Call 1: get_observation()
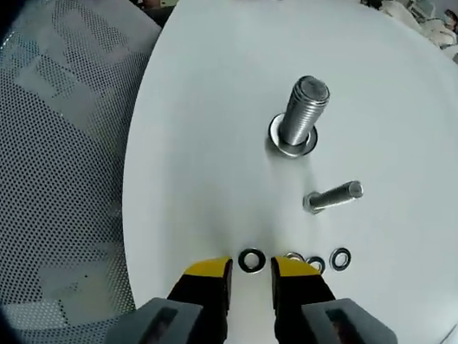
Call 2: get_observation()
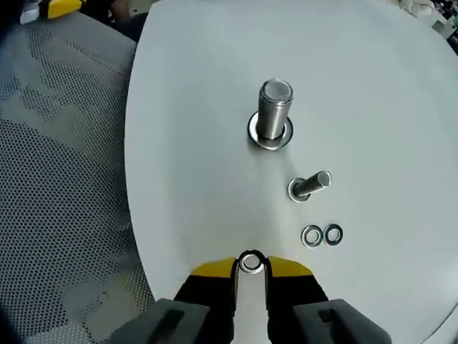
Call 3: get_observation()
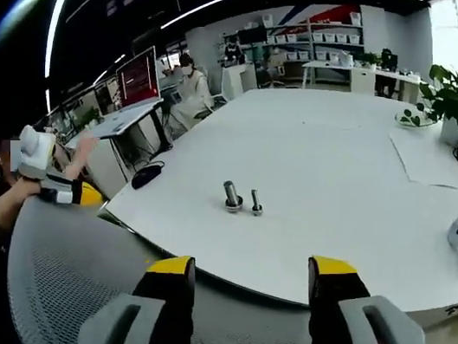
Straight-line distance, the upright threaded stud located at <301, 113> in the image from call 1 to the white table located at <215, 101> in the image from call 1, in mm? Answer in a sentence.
The distance separating the upright threaded stud located at <301, 113> in the image from call 1 and the white table located at <215, 101> in the image from call 1 is roughly 93 mm.
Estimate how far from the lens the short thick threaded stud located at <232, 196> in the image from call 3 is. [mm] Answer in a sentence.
The estimated depth of the short thick threaded stud located at <232, 196> in the image from call 3 from the camera is 353 mm.
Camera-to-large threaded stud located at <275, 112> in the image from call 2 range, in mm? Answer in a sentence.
The distance from the camera to the large threaded stud located at <275, 112> in the image from call 2 comes out to 105 mm.
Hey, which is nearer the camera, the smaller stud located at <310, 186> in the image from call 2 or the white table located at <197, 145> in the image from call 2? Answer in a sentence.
Between the smaller stud located at <310, 186> in the image from call 2 and the white table located at <197, 145> in the image from call 2, the one that comes first in depth is the smaller stud.
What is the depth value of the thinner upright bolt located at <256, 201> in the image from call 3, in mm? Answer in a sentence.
The distance from the camera to the thinner upright bolt located at <256, 201> in the image from call 3 comes out to 350 mm.
